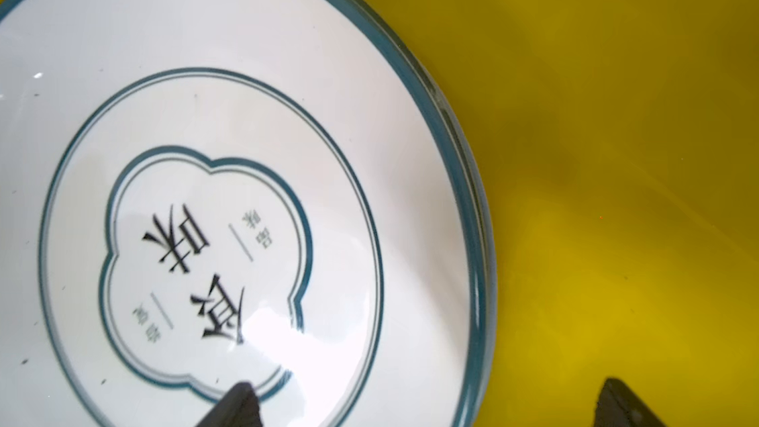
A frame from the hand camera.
### Suppose you trimmed away the left half of the picture. Would most of the plate at (199, 207) remain?
No.

### To move the plate at (199, 207) toward the middle of the image, do I slide it right or left?
Right.

